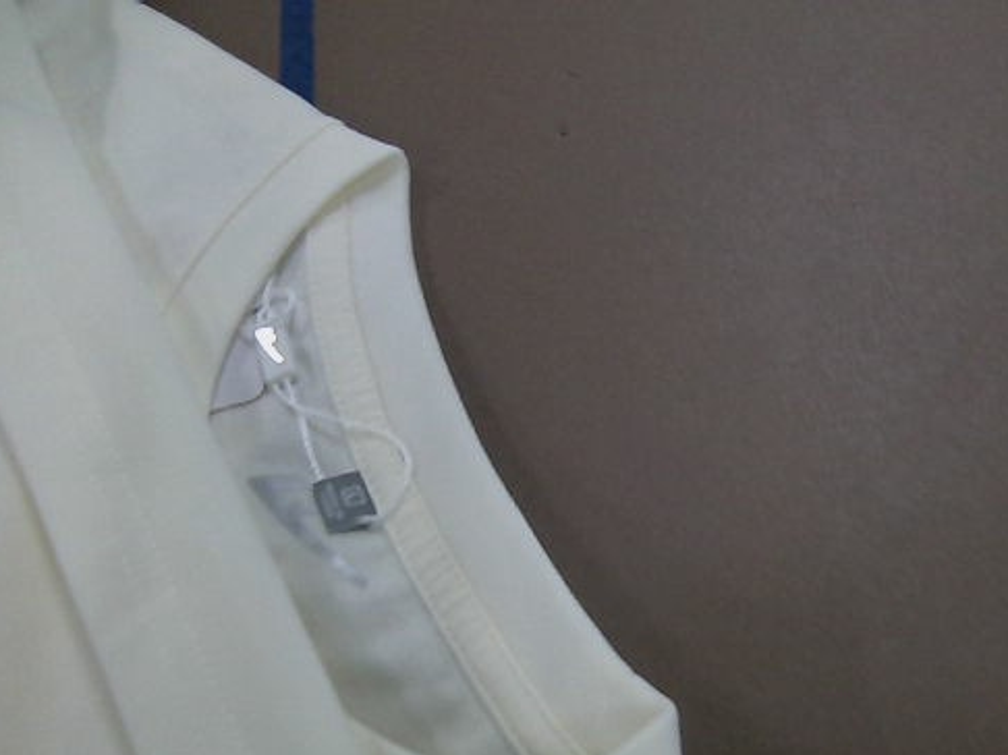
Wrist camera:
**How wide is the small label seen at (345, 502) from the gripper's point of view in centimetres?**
Approx. 1.1 centimeters.

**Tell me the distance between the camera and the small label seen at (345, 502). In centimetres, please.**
Approx. 21.6 centimeters.

